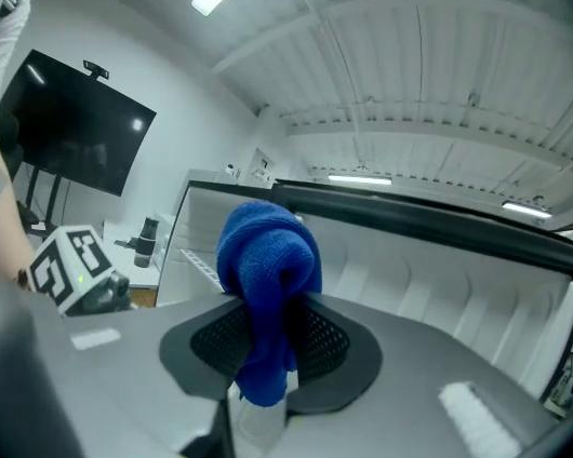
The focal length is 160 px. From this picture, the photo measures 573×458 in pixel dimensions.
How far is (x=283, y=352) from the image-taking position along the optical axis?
10.4cm

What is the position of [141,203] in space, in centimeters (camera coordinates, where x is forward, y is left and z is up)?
(126.0, 143.9, 21.3)

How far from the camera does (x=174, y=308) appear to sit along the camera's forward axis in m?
0.065

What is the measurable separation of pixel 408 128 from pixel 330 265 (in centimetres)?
240.5

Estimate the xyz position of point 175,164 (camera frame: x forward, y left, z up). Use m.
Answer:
(1.442, 1.192, 0.669)

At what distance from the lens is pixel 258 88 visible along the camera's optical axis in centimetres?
175.0

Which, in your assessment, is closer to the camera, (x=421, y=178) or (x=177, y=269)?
(x=177, y=269)

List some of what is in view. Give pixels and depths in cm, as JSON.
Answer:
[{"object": "cloth", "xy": [266, 259], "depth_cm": 8.4}]

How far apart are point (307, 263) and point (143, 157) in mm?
1890

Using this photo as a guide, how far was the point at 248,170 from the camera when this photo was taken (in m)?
2.098

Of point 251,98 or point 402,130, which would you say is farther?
point 251,98

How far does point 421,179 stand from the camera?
266.3 centimetres

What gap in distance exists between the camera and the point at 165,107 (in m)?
1.151

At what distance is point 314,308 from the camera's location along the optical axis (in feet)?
0.276

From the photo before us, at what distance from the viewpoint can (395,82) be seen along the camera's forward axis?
1.118 m

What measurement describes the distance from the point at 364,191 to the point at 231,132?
2290mm

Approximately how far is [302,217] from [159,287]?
1.763ft

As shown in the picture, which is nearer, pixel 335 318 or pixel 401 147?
pixel 335 318
